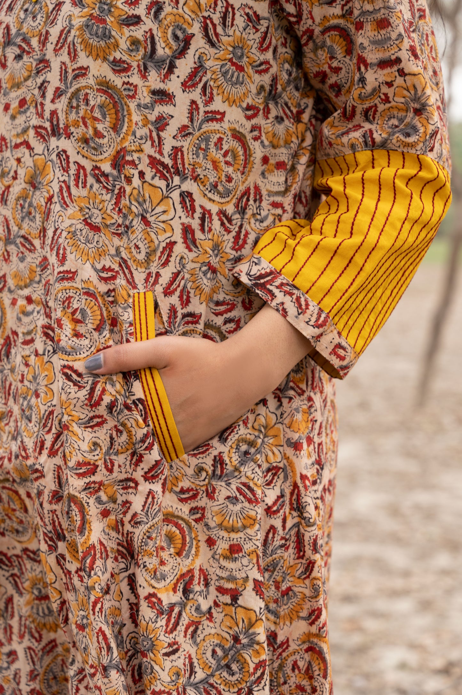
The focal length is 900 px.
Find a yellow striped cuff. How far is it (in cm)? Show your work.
Position in the image: (362, 237)
Edges: (316, 304), (418, 155)
Span in pixels = √((418 - 316)² + (304 - 155)²) = 181 px
Actual span ≈ 14.1 cm
Distance from the camera = focal length · actual span / span in pixels = 900 · 14.1 / 181 = 70.1 cm
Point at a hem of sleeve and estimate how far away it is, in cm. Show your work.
Position in the image: (299, 313)
Edges: (244, 258), (351, 368)
Span in pixels = √((351 - 244)² + (368 - 258)²) = 153 px
Actual span ≈ 12.0 cm
Distance from the camera = focal length · actual span / span in pixels = 900 · 12.0 / 153 = 70.6 cm
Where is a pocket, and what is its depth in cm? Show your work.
Position in the image: (155, 382)
Edges: (137, 292), (169, 461)
Span in pixels = √((169 - 137)² + (461 - 292)²) = 172 px
Actual span ≈ 13.3 cm
Distance from the camera = focal length · actual span / span in pixels = 900 · 13.3 / 172 = 69.6 cm
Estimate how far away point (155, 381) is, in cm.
69.2
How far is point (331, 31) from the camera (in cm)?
71.4
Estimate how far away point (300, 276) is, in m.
0.70
